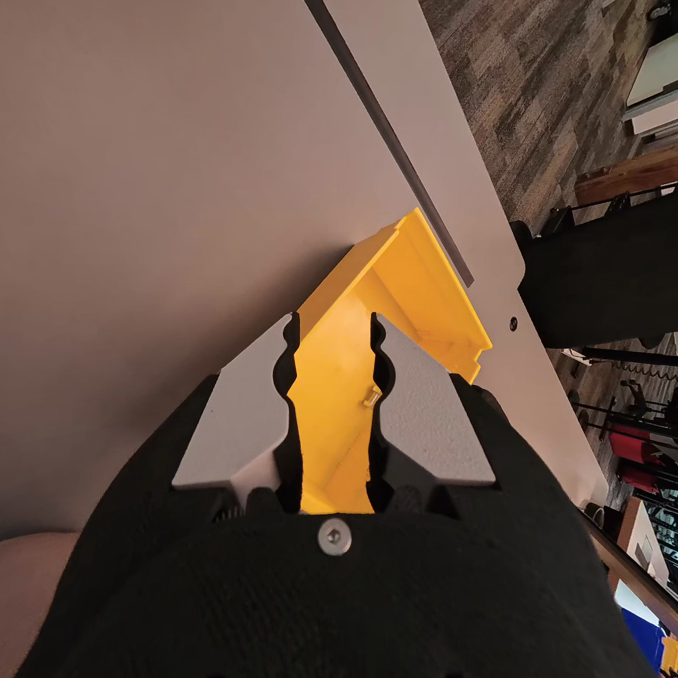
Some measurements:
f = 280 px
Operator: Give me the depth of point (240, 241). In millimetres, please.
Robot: ~289 millimetres
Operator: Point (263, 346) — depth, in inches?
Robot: ~4.1 inches
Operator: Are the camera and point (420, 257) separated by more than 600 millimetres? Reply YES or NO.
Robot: NO
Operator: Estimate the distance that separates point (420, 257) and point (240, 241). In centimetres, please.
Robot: ~19.4 centimetres
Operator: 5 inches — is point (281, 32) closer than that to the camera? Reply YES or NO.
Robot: NO
